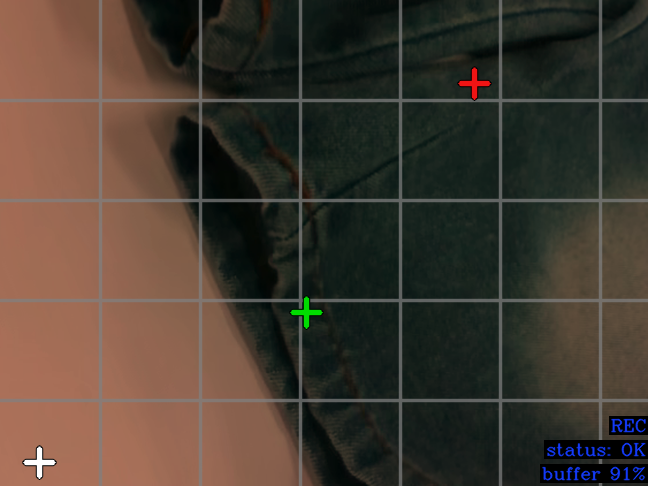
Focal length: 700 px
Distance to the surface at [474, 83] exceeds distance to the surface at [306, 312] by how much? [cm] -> 4.7
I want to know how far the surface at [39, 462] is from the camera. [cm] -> 15.1
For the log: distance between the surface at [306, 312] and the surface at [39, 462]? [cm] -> 7.2
